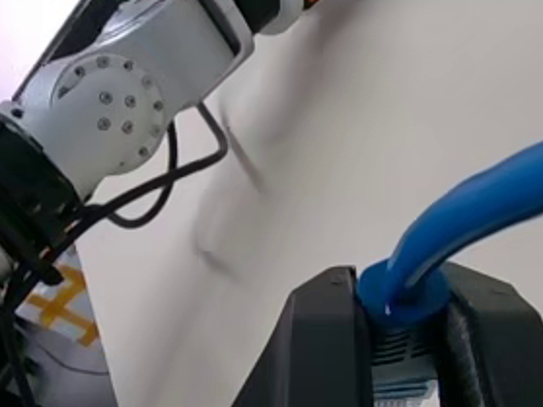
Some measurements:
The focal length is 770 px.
the surface at (x=238, y=291) depth (from camera) ... 37 cm
the surface at (x=394, y=96) depth (from camera) ... 35 cm
the surface at (x=166, y=378) depth (from camera) ... 39 cm
the surface at (x=106, y=88) depth (from camera) ... 35 cm
the surface at (x=526, y=322) depth (from camera) ... 8 cm
the surface at (x=158, y=355) depth (from camera) ... 41 cm
est. distance the surface at (x=106, y=88) to the surface at (x=238, y=291) ... 11 cm
